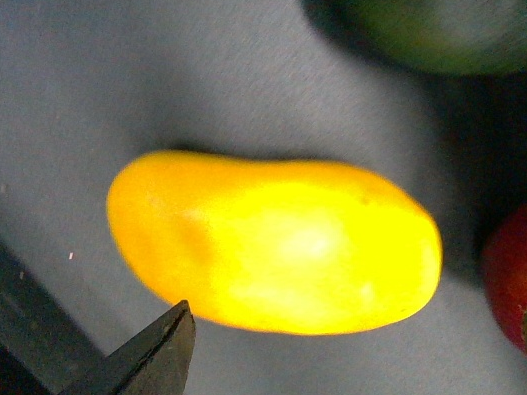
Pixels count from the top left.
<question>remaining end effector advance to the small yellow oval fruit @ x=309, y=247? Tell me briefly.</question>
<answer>Roughly 0.026 metres ahead of the tips.</answer>
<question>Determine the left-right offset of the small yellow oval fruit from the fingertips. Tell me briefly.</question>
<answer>0.010 metres to the left, more or less.</answer>
